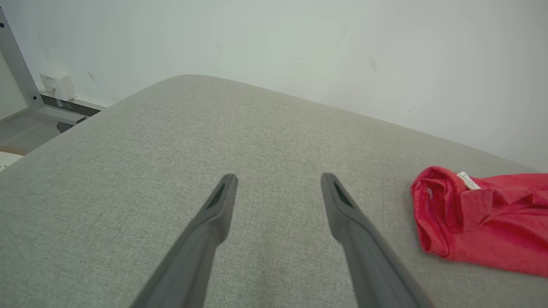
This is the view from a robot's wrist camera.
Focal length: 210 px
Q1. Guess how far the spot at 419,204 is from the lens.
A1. around 0.203m

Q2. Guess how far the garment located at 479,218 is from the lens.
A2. around 0.185m

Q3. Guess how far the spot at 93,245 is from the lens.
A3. around 0.157m

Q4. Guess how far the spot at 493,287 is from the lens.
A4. around 0.174m

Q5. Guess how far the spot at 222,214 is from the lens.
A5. around 0.080m

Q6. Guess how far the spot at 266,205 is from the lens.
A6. around 0.203m

